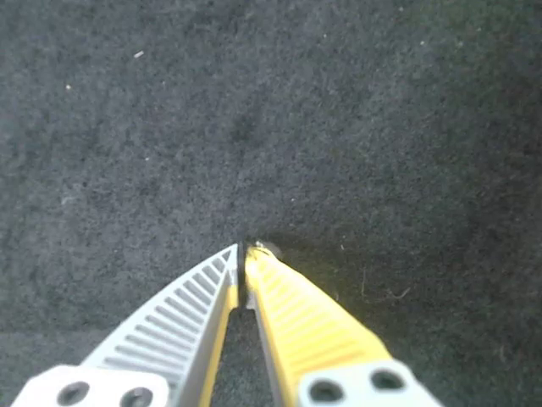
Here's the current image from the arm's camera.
Query: Let me know the depth of pixel (146, 181). Round it.
Result: 5 inches.
Query: Let me know the depth of pixel (483, 352). Round it.
Result: 5 inches.
Query: Let me know the depth of pixel (345, 125). Round it.
Result: 5 inches.
